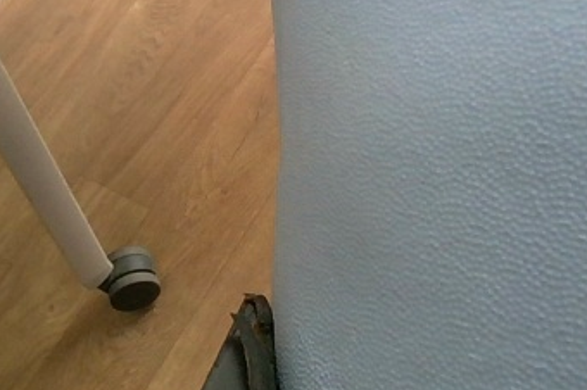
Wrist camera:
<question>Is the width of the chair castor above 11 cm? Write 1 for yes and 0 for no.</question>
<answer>0</answer>
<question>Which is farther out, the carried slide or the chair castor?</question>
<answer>the chair castor</answer>
